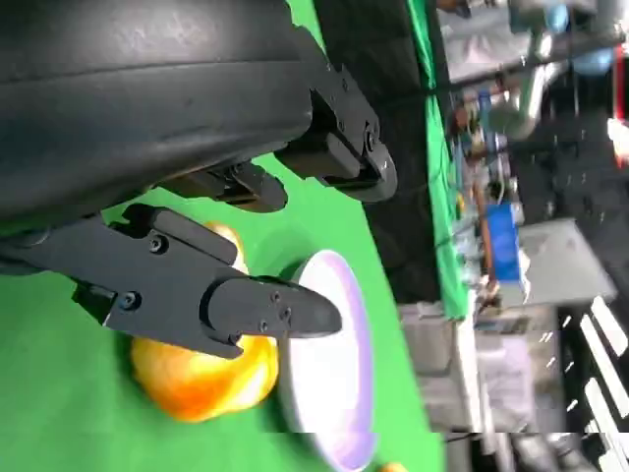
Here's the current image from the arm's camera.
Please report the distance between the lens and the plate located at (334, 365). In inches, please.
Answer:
approximately 15.3 in
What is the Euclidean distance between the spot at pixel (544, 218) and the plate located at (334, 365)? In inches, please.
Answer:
approximately 92.7 in
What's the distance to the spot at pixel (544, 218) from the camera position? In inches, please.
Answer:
approximately 91.0 in
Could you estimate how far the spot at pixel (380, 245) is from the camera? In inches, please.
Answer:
approximately 44.2 in
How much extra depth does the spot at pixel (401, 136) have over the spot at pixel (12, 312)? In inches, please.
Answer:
approximately 32.2 in
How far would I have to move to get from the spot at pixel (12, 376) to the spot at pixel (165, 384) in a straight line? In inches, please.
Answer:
approximately 2.1 in
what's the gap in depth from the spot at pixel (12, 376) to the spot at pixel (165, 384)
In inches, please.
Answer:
approximately 1.3 in
